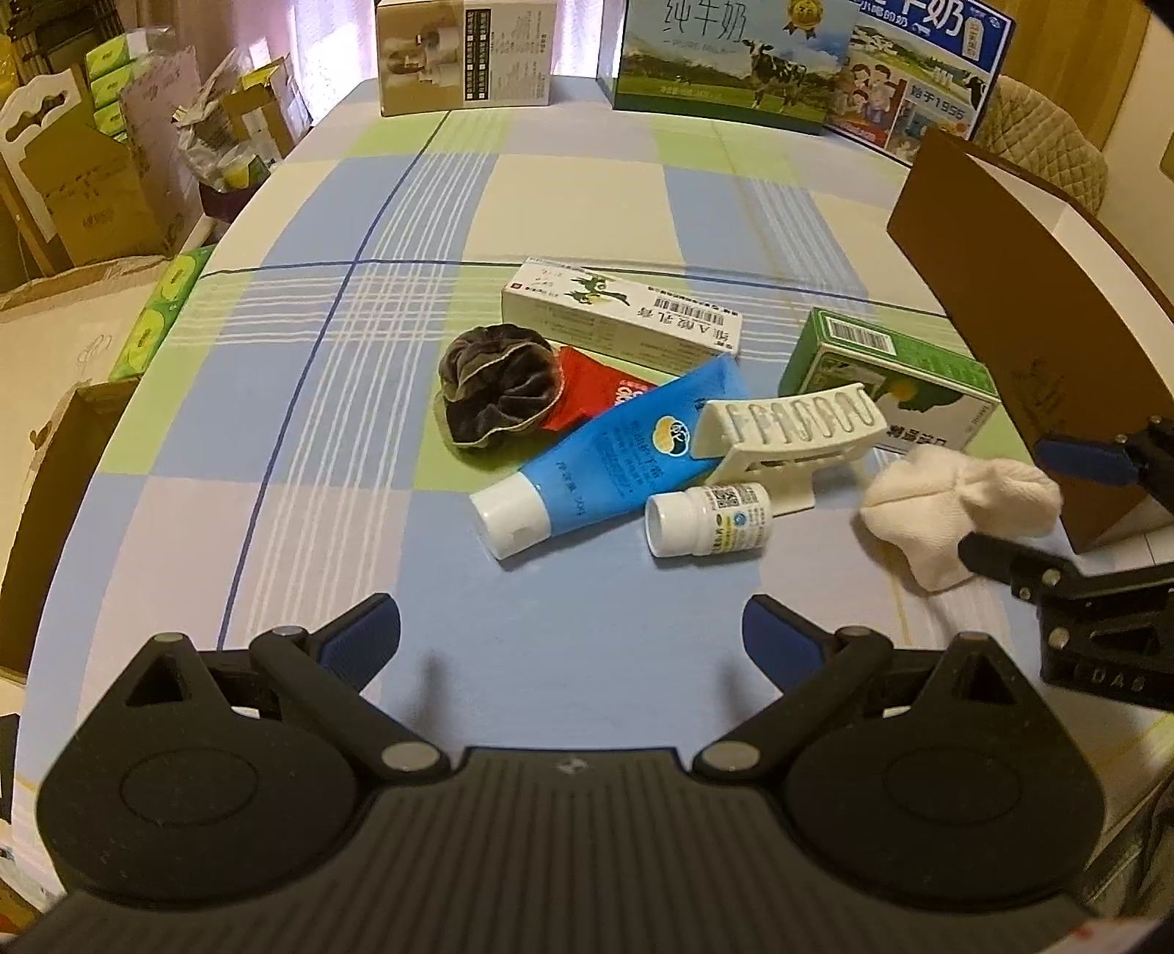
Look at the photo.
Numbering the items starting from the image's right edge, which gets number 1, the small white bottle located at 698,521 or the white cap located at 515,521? the small white bottle
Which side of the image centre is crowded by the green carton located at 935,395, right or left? right
